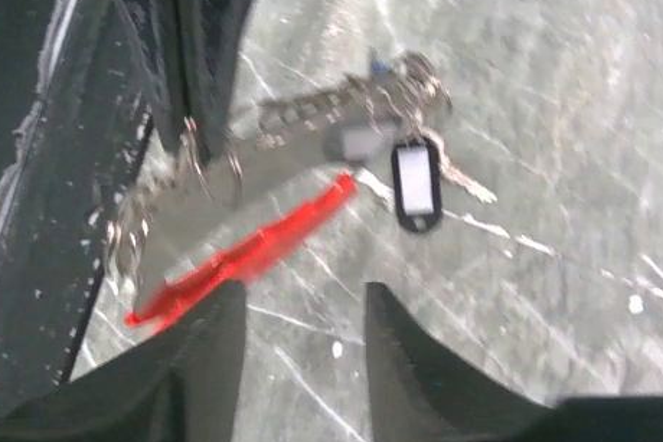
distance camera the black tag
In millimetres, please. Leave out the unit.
299

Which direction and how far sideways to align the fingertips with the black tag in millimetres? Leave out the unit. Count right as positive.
48

